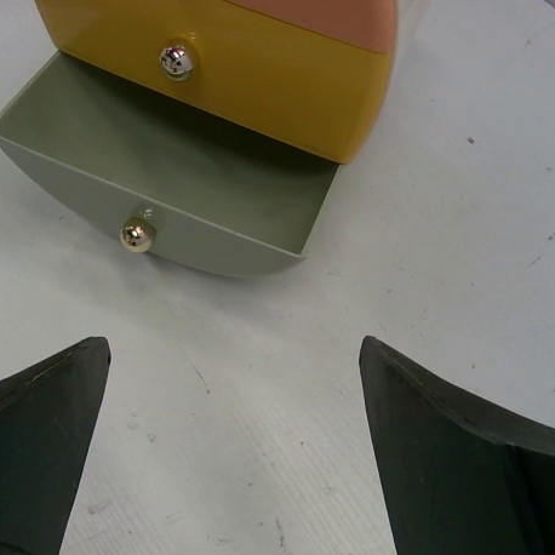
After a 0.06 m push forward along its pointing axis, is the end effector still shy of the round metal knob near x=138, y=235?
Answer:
Yes.
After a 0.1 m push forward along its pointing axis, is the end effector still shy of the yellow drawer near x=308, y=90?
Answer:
Yes.
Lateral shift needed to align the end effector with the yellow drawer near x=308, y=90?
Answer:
Right: 0.035 m.
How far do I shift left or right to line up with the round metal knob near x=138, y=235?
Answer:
Left: 0.068 m.
